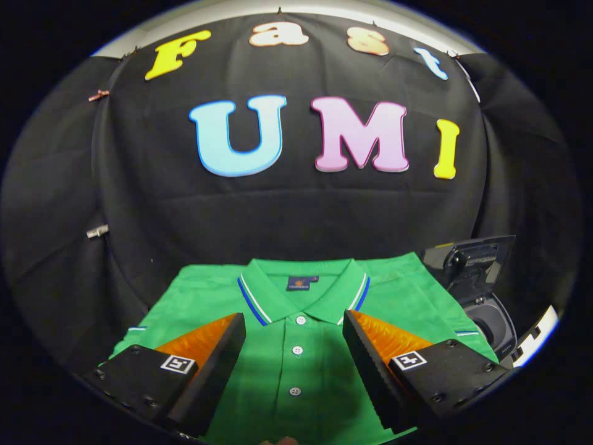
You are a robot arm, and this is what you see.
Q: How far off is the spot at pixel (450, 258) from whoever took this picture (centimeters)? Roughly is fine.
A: 32cm
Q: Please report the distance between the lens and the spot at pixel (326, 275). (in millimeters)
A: 252mm
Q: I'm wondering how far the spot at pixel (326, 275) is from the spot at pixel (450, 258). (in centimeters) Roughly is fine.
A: 29cm
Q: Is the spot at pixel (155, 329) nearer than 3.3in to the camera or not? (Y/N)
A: N
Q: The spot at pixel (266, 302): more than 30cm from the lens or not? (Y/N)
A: N
